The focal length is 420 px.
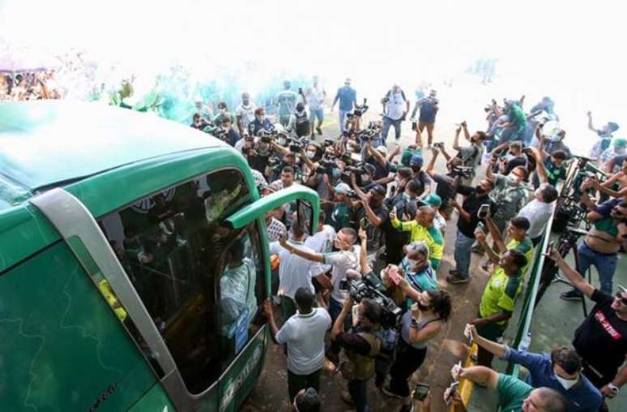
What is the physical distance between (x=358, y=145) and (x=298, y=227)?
4161 mm

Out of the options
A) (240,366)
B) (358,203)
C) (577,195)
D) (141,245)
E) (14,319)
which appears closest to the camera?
(14,319)

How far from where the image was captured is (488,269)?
21.1 ft

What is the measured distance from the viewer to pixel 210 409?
2.59 m

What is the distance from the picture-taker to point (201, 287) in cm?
238

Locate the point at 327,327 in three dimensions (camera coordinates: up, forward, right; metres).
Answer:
(-0.97, 3.34, 0.11)

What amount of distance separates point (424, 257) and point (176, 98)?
32.2 ft

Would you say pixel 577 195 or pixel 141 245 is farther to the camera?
pixel 577 195

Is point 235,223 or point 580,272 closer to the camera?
point 235,223

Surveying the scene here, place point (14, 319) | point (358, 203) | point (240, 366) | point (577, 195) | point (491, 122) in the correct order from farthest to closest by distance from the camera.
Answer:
1. point (491, 122)
2. point (577, 195)
3. point (358, 203)
4. point (240, 366)
5. point (14, 319)

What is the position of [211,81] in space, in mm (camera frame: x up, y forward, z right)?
(3913, 13078, -3199)

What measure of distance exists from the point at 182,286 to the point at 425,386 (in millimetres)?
1722

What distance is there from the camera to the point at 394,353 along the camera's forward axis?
3.66 meters

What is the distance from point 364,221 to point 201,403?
3.34 meters

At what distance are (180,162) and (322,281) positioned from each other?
250 cm

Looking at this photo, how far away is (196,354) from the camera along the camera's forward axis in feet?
7.84

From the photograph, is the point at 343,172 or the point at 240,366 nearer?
the point at 240,366

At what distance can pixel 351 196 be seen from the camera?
5609mm

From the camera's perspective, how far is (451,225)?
7.90 metres

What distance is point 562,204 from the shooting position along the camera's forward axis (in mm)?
6691

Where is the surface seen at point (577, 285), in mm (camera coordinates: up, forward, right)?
(-735, 3828, 2429)

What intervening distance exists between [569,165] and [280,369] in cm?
675

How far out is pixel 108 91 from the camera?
1185 cm
